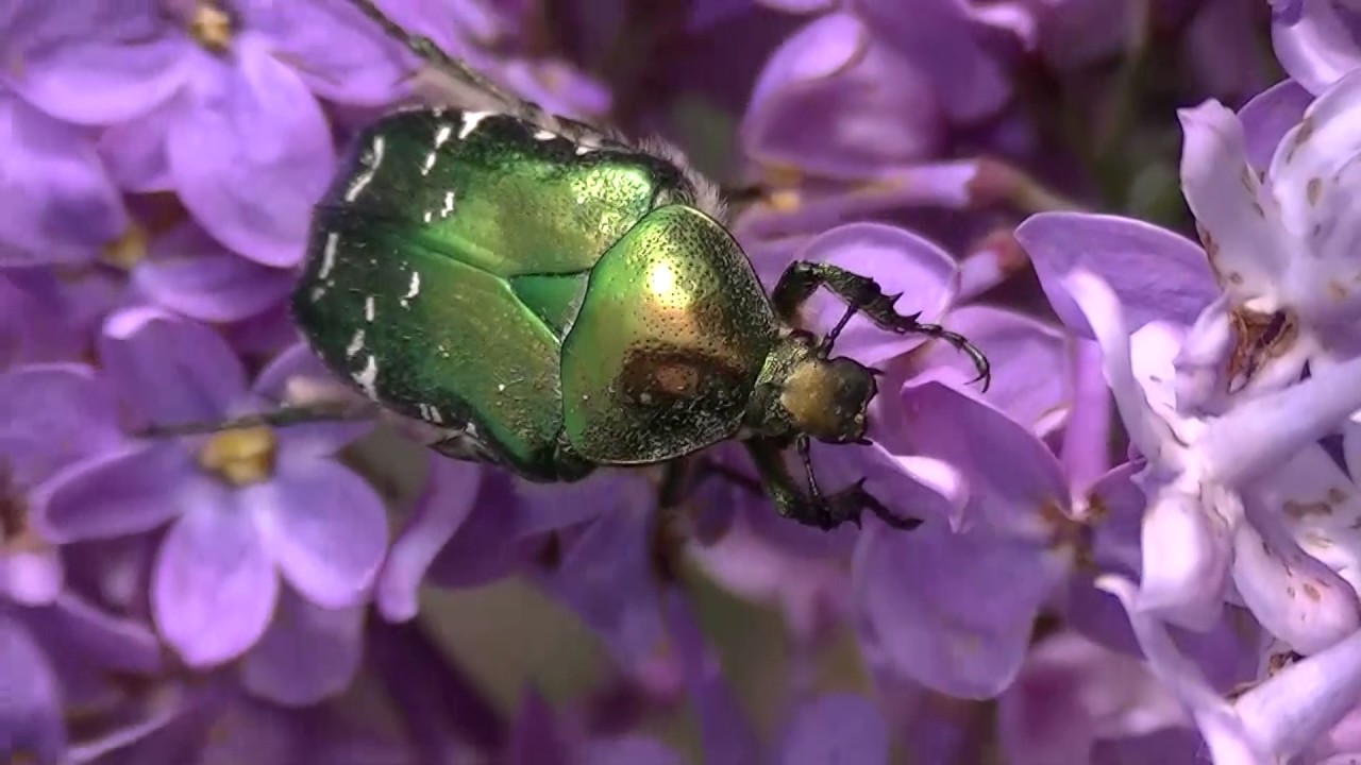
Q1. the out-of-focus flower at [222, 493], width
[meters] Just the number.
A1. 0.012

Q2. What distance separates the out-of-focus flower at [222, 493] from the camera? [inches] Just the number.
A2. 2.8

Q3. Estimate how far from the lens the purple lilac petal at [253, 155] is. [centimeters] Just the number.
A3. 6.7

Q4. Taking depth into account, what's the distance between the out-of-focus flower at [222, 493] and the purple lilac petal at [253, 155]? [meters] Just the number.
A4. 0.011

